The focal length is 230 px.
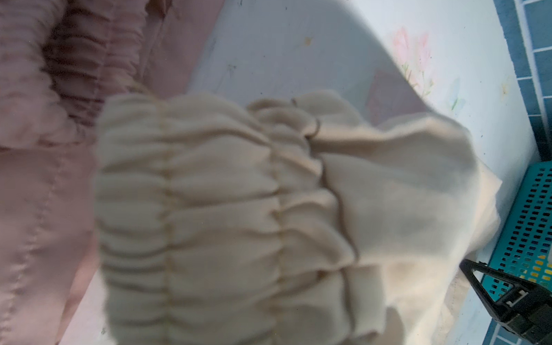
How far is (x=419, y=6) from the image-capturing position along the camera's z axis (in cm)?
23.3

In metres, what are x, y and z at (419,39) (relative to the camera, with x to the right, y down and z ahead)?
(0.130, -0.114, 0.244)

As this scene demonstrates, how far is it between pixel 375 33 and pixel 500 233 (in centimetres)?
52.9

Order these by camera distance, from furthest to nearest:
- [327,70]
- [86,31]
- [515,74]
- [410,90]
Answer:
[515,74] → [410,90] → [327,70] → [86,31]

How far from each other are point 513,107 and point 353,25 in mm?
411

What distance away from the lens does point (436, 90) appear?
0.918 feet

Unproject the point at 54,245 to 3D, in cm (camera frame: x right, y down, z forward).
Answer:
(-9.5, 2.9, 8.7)

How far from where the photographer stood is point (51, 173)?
8.2cm

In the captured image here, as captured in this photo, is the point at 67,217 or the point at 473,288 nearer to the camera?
the point at 67,217

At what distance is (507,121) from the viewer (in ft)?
1.420

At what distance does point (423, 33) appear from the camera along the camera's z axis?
0.806 feet

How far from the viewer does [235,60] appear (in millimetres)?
135

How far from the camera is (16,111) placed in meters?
0.054

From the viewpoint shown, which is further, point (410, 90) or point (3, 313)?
point (410, 90)

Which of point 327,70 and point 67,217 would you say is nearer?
point 67,217

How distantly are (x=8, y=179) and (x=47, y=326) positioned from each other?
6.1cm

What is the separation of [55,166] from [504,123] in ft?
1.867

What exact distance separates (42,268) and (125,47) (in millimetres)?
90

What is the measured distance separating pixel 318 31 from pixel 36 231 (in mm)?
186

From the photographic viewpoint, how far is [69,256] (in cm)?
9.2

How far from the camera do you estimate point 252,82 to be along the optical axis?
0.143m

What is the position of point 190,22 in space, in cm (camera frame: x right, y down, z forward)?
(-4.3, -6.8, 11.5)

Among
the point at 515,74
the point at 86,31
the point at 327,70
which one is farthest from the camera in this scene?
the point at 515,74
